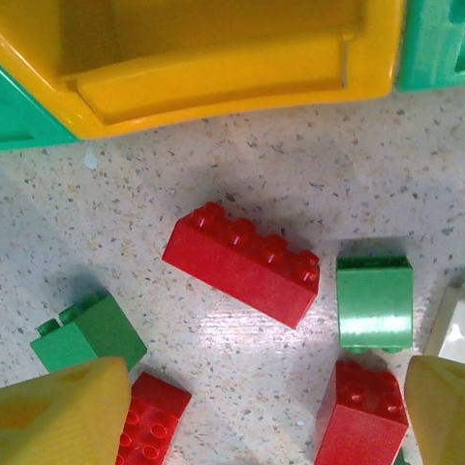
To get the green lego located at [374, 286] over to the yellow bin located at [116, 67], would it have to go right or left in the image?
Left
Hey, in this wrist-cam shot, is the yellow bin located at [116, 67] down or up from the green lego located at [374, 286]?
Up
